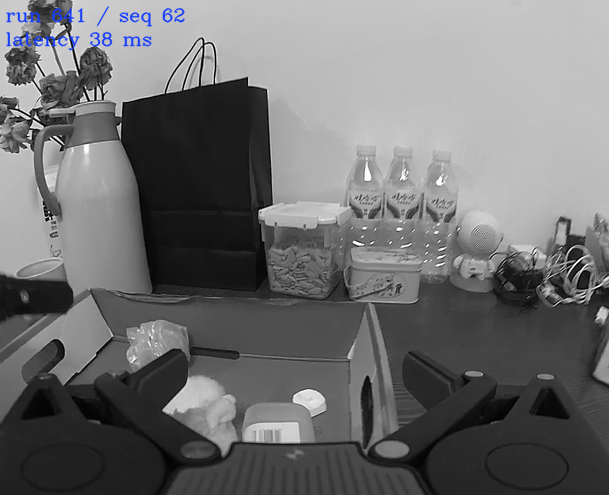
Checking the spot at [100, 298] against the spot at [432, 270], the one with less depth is the spot at [100, 298].
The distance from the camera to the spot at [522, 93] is 46.4 centimeters.
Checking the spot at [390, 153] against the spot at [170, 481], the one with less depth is the spot at [170, 481].
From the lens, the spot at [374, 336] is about 25.6 centimeters away.
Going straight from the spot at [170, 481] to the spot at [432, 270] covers 54.5 centimeters.
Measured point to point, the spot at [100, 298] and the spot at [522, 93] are 74.3 centimeters apart.
